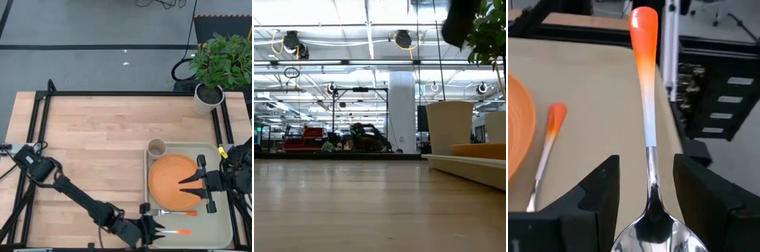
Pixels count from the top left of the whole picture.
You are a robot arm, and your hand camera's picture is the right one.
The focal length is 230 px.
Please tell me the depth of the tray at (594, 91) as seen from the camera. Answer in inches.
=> ~11.8 inches
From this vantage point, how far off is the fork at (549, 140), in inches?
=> ~9.2 inches
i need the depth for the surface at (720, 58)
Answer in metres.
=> ~0.402 metres
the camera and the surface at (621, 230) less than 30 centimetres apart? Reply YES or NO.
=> YES
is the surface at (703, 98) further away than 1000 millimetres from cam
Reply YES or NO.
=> NO
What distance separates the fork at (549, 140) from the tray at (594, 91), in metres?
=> ~0.098 metres
